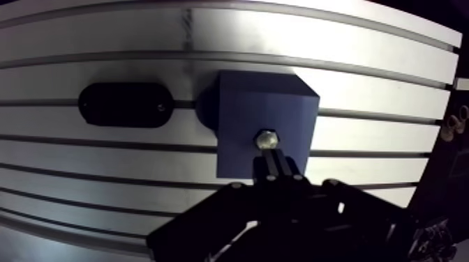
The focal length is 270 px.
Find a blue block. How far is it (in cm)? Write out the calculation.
Location: (269, 101)
Edge pixels: (218, 124), (314, 126)
Size in pixels = sqrt((314 - 218)^2 + (126 - 124)^2) = 96 px
True size: about 7.3 cm
Distance = focal length * true size / size in pixels = 270 * 7.3 / 96 = 20.5 cm
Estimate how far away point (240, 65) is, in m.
0.248
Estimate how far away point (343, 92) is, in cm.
25.8
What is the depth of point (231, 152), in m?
0.208
